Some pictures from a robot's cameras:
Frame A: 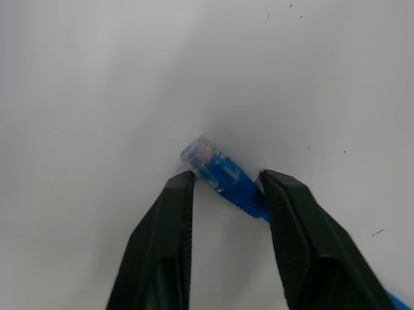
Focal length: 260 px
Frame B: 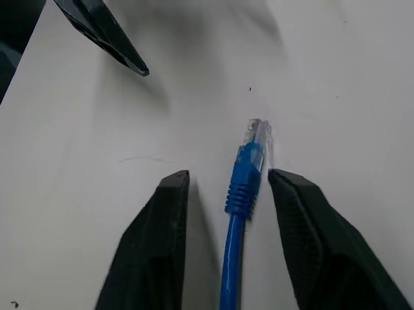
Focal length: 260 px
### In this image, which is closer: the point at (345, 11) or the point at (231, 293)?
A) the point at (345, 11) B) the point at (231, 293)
B)

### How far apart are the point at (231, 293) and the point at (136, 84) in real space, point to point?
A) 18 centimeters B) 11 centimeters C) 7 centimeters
B)

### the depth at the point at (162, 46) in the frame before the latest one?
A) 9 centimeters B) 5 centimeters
A)

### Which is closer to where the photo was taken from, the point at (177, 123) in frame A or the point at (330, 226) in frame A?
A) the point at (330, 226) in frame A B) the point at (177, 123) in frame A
A)

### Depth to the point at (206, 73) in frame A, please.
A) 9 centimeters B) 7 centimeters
A)

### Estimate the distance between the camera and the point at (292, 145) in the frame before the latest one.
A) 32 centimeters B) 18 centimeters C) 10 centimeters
C)

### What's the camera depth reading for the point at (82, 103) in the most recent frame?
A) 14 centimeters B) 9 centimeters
A)

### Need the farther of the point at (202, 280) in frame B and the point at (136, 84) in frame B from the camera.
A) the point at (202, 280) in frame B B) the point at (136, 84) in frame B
B)

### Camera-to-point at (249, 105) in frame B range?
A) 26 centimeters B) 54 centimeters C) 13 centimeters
C)

